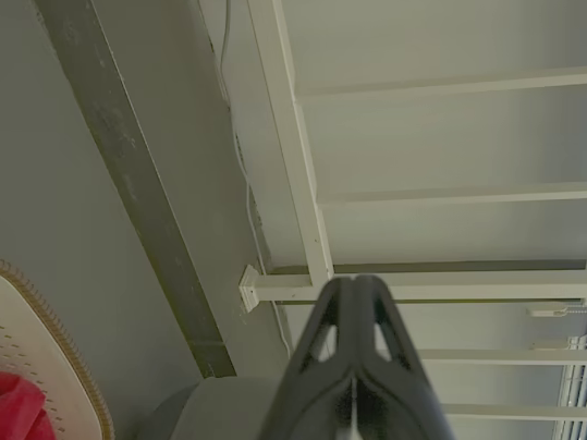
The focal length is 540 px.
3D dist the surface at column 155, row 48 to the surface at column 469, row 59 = 0.559 meters
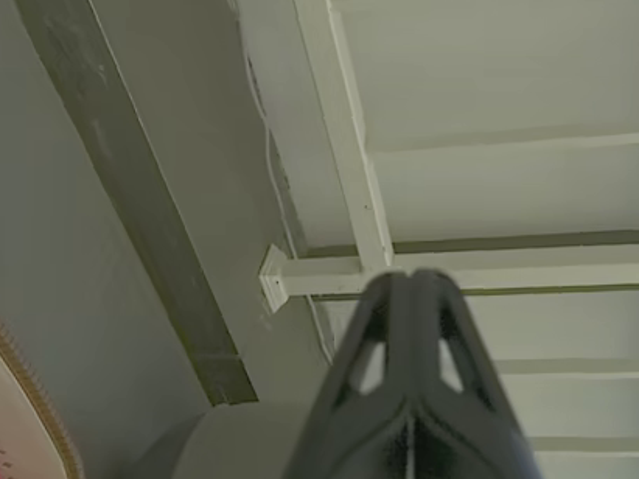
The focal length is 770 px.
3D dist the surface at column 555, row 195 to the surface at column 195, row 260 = 0.578 meters
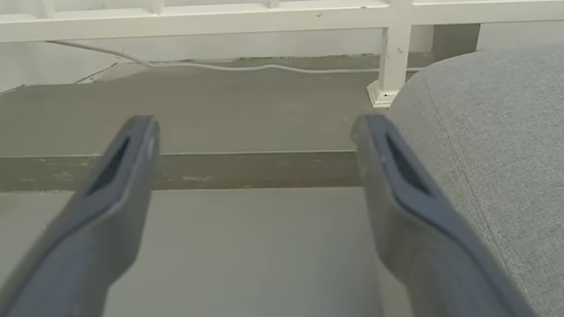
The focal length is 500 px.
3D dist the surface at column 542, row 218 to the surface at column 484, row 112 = 0.114 meters
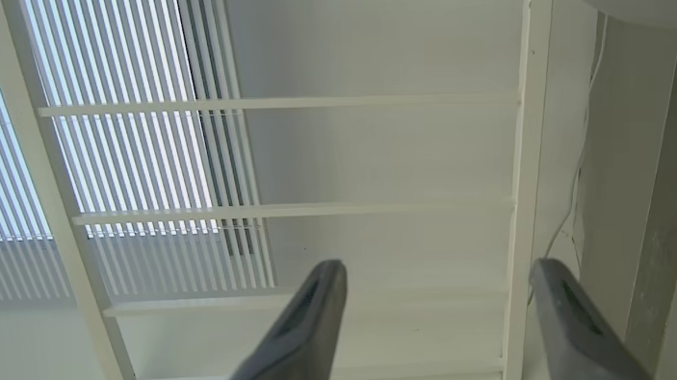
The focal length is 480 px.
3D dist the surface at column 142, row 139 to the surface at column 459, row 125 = 0.659 meters
